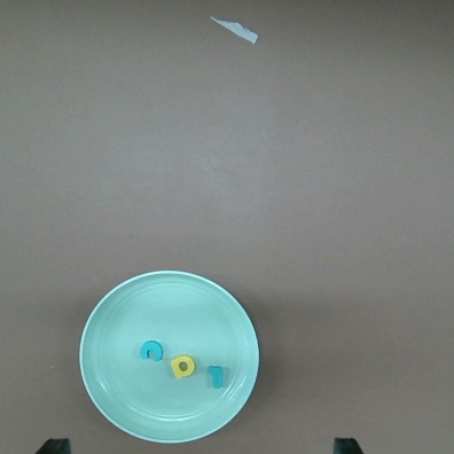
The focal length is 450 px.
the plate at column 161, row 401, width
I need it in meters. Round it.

approximately 0.20 m

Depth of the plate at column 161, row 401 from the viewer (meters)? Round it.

approximately 0.52 m

